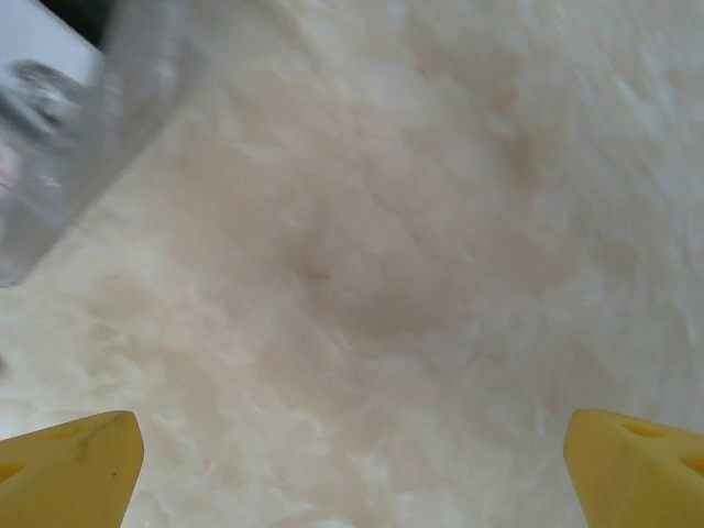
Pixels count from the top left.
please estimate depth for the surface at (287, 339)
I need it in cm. 19.6 cm
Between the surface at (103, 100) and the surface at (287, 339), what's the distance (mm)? 117 mm
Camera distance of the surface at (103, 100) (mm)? 151 mm
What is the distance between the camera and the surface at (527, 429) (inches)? 9.0 in
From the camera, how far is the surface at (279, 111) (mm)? 202 mm
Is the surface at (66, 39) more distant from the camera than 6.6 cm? yes
